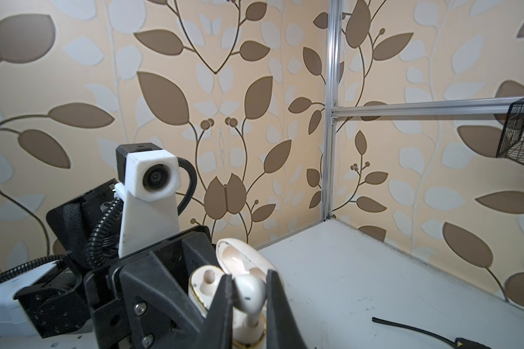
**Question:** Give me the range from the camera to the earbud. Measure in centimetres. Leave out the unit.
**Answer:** 7.8

